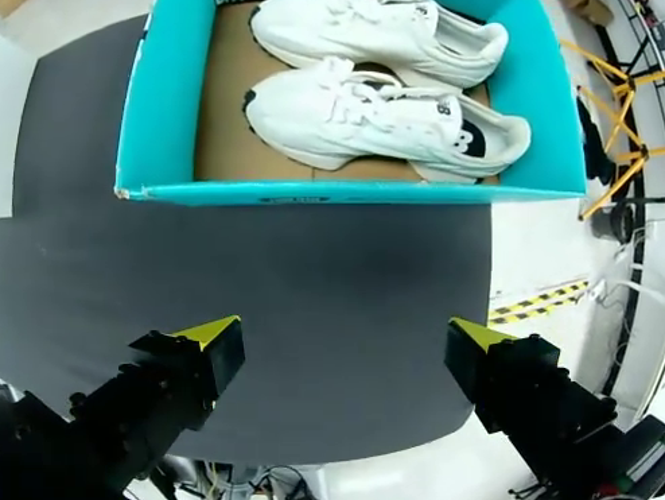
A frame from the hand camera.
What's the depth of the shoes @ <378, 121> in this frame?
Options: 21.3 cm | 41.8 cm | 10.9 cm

21.3 cm

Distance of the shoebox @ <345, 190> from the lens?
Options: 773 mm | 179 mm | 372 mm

179 mm

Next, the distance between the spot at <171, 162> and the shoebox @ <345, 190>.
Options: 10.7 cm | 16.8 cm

16.8 cm

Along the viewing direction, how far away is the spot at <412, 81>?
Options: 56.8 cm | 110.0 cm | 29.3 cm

29.3 cm

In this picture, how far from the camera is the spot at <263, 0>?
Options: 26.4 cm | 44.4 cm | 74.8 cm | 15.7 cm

26.4 cm

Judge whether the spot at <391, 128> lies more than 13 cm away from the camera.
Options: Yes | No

Yes

